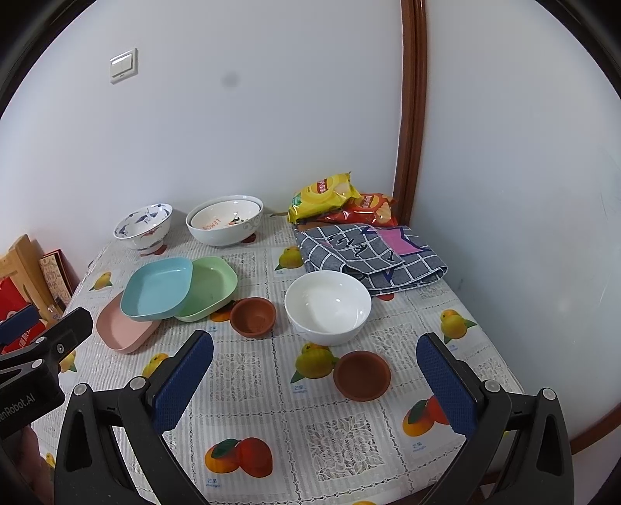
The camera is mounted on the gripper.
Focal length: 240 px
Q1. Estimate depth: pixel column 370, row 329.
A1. I'd say 35.9 cm.

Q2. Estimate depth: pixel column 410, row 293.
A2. I'd say 42.1 cm.

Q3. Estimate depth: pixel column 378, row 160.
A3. I'd say 66.6 cm.

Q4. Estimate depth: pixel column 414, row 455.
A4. I'd say 20.0 cm.

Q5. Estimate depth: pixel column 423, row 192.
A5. I'd say 64.6 cm.

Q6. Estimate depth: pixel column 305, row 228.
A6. I'd say 58.0 cm.

